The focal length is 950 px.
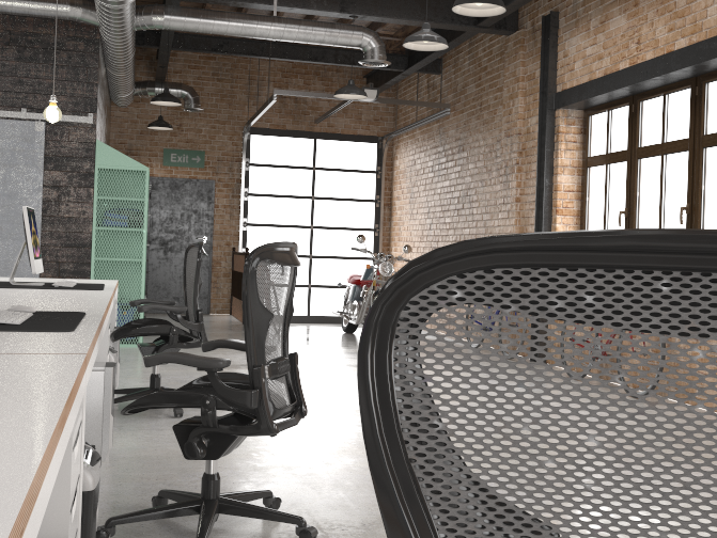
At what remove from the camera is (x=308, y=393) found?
7036 mm

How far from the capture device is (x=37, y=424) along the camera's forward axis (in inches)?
59.3

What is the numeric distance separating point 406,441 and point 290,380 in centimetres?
284

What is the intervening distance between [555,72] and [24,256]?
5.59 m

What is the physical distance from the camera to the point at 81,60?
9.61 m

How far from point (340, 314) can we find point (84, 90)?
472 cm

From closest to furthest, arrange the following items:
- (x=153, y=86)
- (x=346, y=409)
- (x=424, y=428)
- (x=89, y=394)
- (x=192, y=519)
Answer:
(x=424, y=428) < (x=192, y=519) < (x=89, y=394) < (x=346, y=409) < (x=153, y=86)

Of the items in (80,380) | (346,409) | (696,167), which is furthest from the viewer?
(696,167)

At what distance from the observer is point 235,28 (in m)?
9.34

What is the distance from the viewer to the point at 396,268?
15.0m

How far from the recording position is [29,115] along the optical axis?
9.49 meters

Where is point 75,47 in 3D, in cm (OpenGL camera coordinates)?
(-283, 222, -960)

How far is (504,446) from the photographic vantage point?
788 millimetres

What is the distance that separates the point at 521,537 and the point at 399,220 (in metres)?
14.2

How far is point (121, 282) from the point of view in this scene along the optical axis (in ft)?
33.2

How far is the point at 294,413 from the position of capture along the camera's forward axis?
3.57m

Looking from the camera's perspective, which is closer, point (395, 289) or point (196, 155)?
point (395, 289)

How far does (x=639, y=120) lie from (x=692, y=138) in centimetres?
92

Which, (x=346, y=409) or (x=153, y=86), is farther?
(x=153, y=86)

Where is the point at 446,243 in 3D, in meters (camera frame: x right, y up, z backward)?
(1.18, 0.34, -12.66)

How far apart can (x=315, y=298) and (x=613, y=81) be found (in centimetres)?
801

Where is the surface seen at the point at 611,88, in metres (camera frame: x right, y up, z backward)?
(2.25, 1.61, -8.25)

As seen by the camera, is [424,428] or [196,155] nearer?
[424,428]
